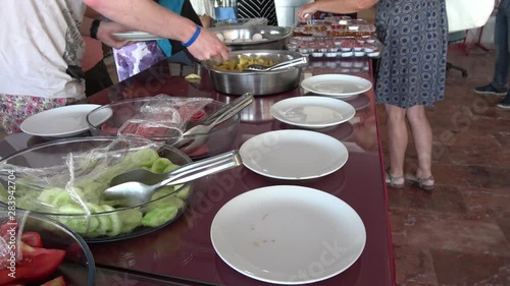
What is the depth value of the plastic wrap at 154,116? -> around 1433 millimetres
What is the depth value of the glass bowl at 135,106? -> around 1517 millimetres
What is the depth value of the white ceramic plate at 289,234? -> around 1095 millimetres
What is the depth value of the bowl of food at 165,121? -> around 1391 millimetres
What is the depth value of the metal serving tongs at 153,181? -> around 1121 millimetres
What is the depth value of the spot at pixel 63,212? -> around 1068 millimetres
